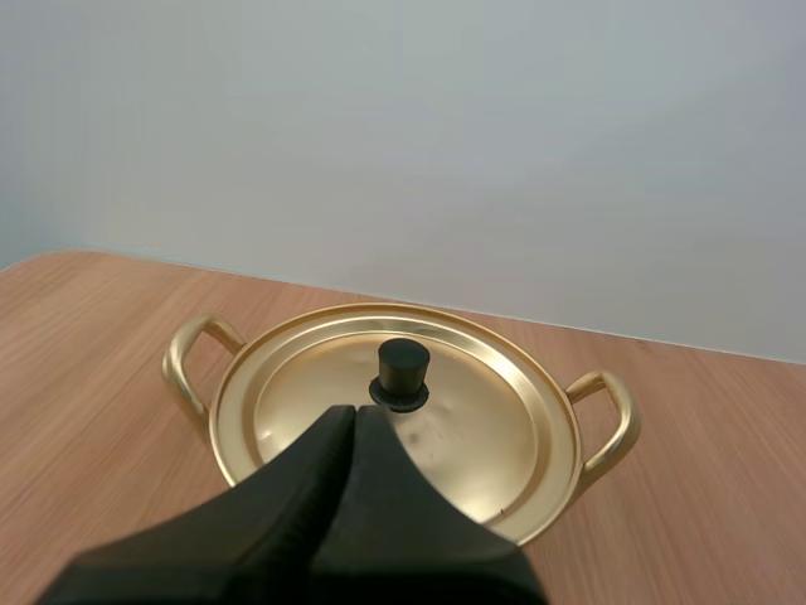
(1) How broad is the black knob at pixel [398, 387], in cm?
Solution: 2.1 centimetres
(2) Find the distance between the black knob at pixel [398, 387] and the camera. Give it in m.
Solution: 0.219 metres
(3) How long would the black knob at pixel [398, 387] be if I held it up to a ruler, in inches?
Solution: 1.3 inches
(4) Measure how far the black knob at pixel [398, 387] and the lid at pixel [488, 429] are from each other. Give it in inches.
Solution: 1.8 inches
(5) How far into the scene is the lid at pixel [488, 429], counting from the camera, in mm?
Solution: 220 millimetres
